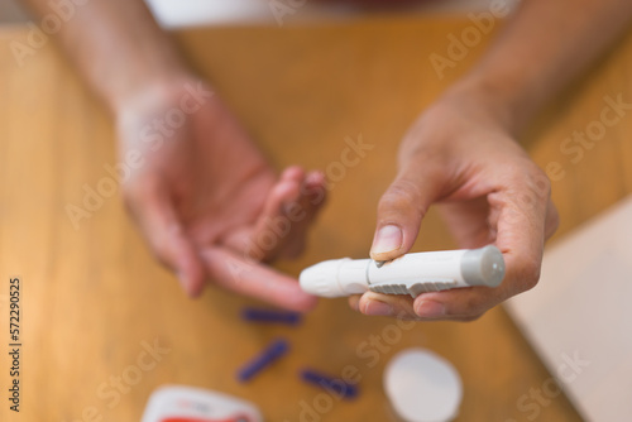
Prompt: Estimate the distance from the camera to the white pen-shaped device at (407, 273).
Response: 0.394 meters

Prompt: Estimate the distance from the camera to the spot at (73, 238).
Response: 0.551 meters

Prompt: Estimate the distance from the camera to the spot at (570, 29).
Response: 0.560 meters

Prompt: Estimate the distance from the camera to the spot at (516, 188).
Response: 0.440 meters

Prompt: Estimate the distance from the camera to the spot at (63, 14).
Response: 0.584 meters

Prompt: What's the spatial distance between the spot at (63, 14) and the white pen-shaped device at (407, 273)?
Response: 0.340 meters

